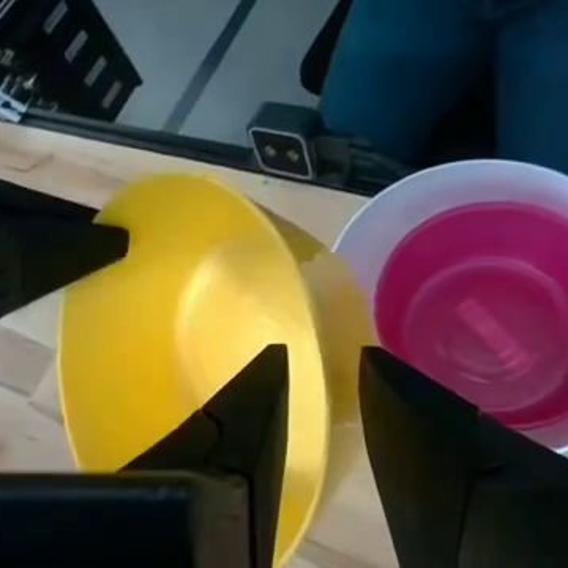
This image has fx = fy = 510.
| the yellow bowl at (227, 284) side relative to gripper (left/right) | left |
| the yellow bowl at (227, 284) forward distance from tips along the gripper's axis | 8.2 cm |
